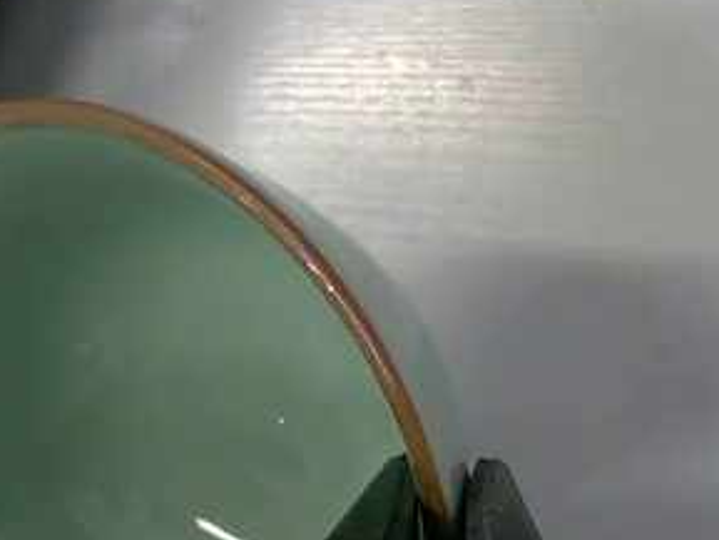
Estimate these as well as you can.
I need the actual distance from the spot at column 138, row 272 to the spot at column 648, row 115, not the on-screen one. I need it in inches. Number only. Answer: 5.3
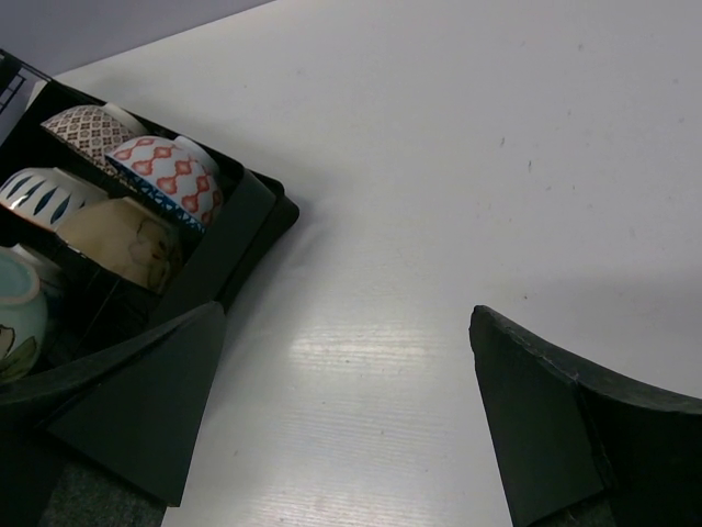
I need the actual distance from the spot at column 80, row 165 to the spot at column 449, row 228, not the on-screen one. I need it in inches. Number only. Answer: 20.6
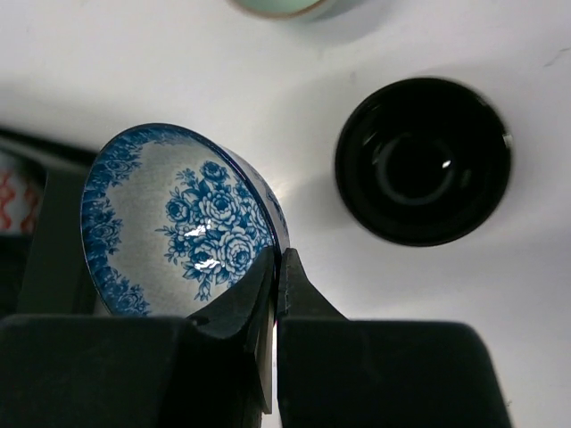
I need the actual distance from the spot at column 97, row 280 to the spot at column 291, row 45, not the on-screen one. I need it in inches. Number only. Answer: 9.8
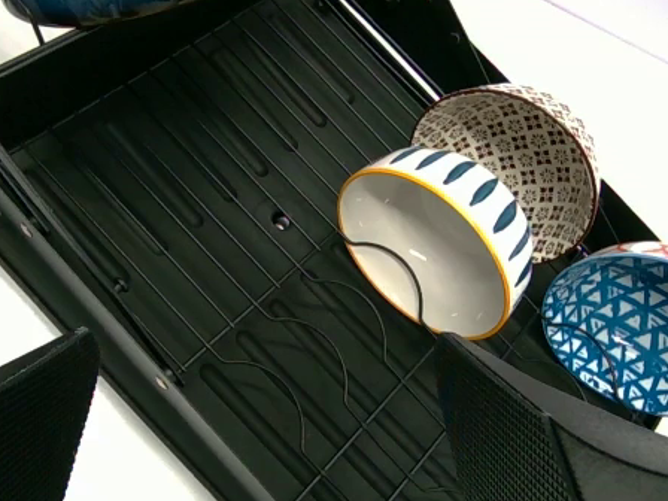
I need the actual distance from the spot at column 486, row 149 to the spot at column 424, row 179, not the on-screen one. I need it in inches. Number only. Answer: 5.5
